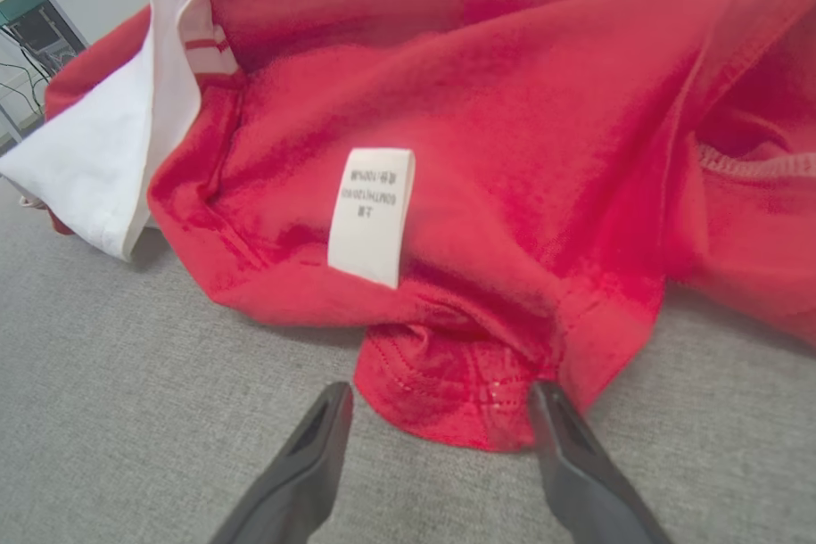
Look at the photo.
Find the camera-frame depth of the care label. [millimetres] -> 107 mm
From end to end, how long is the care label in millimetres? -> 31 mm
